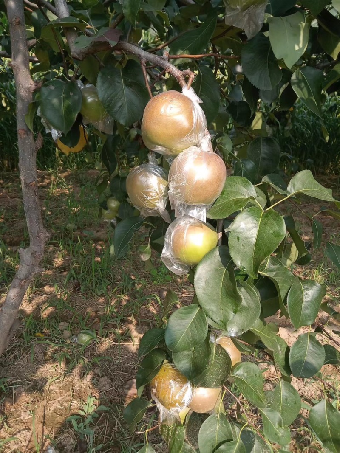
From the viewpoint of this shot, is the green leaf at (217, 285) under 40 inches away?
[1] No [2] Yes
[2]
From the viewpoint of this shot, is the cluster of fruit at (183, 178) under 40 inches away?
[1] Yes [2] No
[1]
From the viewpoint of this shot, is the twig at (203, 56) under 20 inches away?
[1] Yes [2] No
[2]
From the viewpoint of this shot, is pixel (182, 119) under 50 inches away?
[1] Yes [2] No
[1]
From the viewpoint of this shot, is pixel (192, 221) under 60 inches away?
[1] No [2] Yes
[2]
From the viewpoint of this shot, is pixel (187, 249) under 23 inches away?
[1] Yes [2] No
[2]
